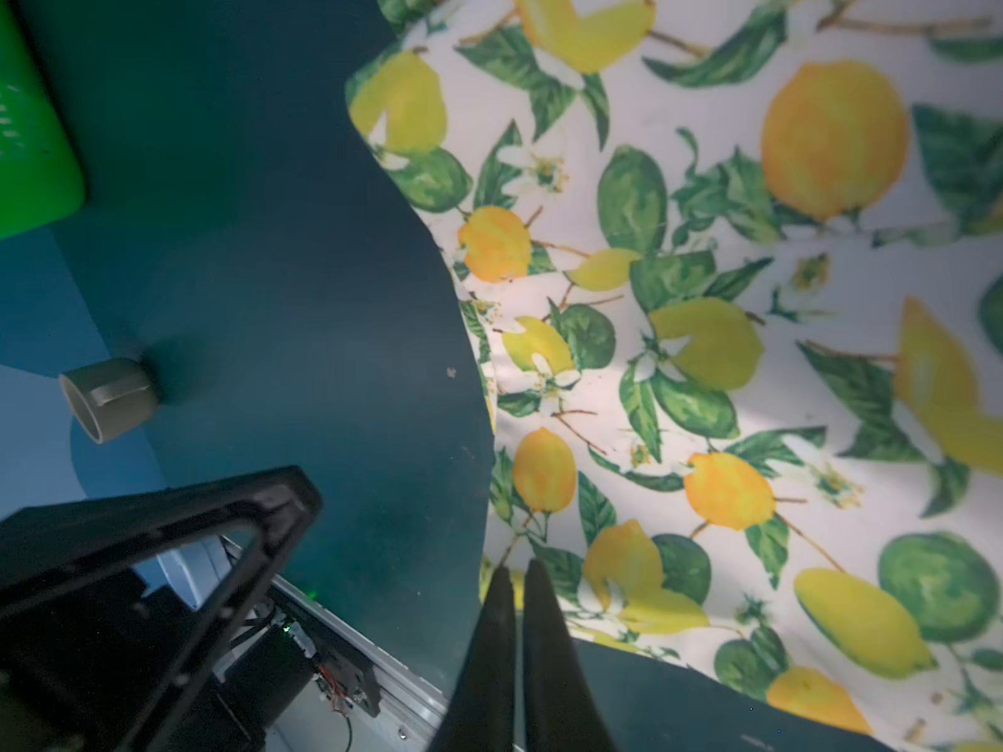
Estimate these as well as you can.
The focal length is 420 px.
| true width of the small beige cup (cm) | 8 |
| depth to the small beige cup (cm) | 37 |
| camera range to the cloth (cm) | 9 |
